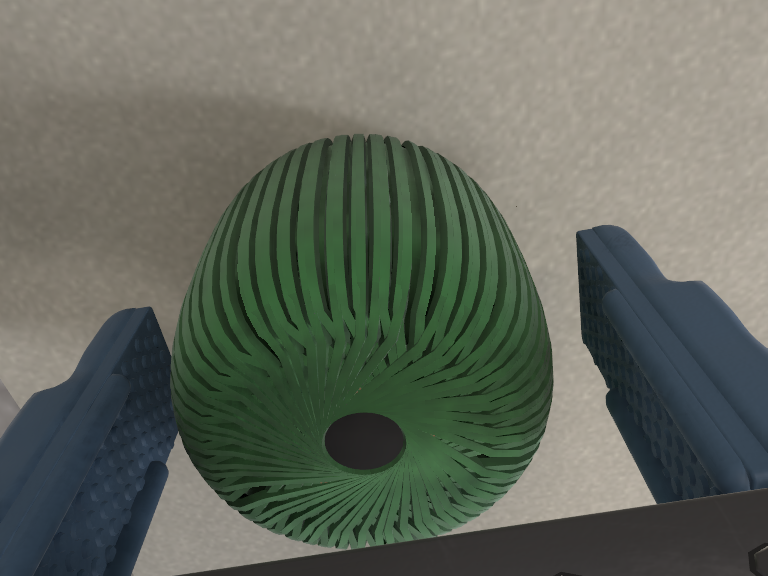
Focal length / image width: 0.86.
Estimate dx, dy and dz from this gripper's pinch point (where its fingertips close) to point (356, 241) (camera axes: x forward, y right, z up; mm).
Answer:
(-47, -1, 15)

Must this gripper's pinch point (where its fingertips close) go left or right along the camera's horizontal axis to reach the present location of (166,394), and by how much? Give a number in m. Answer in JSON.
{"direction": "left", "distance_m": 0.046}

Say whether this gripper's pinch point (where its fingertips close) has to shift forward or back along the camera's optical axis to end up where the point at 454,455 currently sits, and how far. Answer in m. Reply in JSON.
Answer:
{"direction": "back", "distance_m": 0.035}

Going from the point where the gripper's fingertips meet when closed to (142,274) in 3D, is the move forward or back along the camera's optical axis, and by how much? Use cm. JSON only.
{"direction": "forward", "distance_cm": 2.5}

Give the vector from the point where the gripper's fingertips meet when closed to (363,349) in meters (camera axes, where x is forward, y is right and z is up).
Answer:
(-0.047, 0.000, -0.002)

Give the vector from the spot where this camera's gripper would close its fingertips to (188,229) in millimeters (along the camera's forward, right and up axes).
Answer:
(19, -48, 23)

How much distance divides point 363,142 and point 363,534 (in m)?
0.08

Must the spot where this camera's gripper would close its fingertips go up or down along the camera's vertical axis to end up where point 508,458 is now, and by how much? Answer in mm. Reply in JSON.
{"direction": "down", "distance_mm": 24}

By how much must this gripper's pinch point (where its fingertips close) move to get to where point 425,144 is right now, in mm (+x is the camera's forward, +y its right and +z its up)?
(10, 13, 43)

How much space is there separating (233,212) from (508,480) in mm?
76

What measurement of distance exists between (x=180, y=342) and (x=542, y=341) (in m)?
0.06

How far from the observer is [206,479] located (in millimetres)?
123

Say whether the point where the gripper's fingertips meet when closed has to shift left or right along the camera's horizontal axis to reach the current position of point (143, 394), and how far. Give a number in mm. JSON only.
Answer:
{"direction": "left", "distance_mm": 47}

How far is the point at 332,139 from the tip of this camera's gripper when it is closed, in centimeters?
4.5

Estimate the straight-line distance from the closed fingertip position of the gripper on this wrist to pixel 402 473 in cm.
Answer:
4.2

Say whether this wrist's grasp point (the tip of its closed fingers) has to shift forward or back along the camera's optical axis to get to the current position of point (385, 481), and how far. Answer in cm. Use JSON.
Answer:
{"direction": "back", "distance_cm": 3.2}

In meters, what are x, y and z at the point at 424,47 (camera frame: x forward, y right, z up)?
(0.151, 0.009, 0.055)

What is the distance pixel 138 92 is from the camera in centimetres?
15.4

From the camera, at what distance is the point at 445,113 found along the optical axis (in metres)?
0.16

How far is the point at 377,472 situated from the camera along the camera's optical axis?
12.0cm
